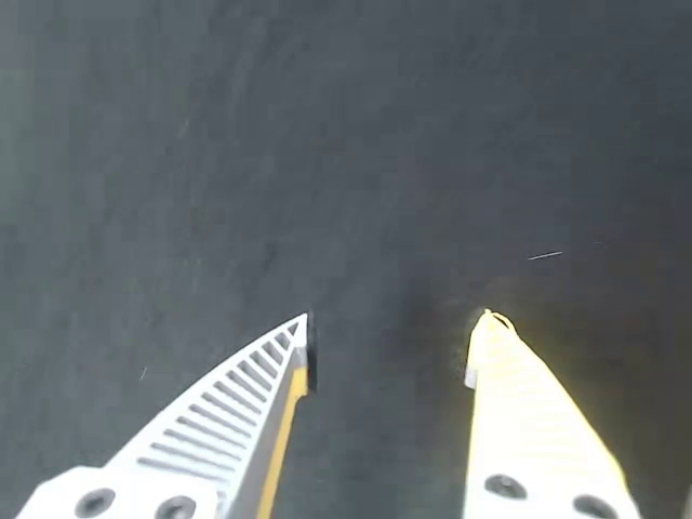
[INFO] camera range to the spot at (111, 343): 7.1 in
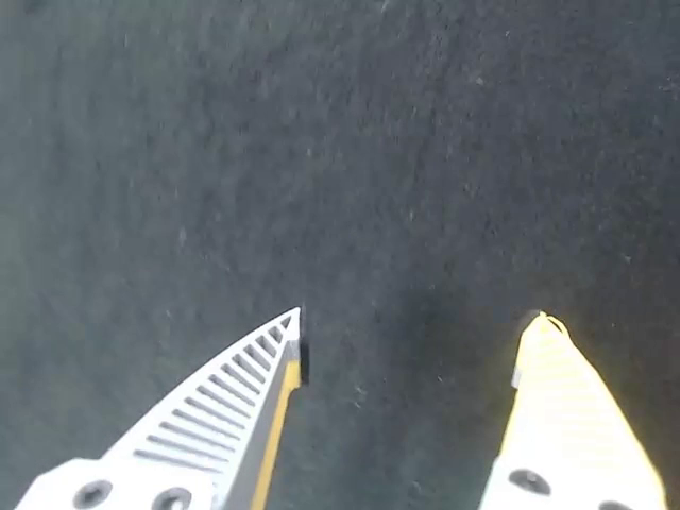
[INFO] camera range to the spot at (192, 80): 8.0 in
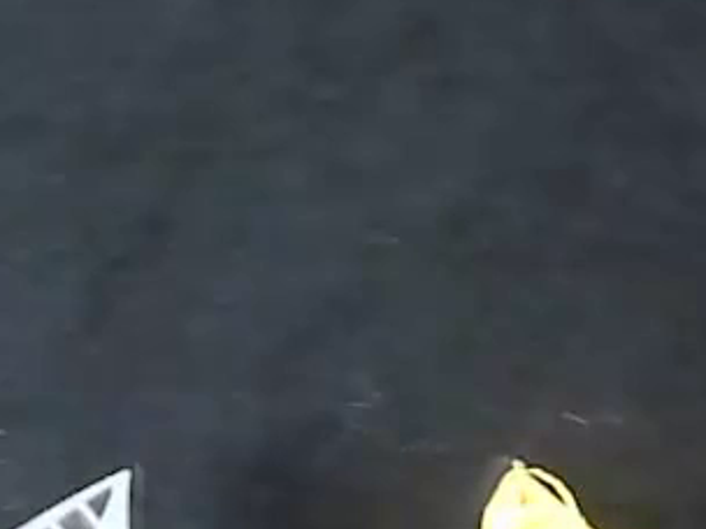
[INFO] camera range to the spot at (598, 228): 6.2 in
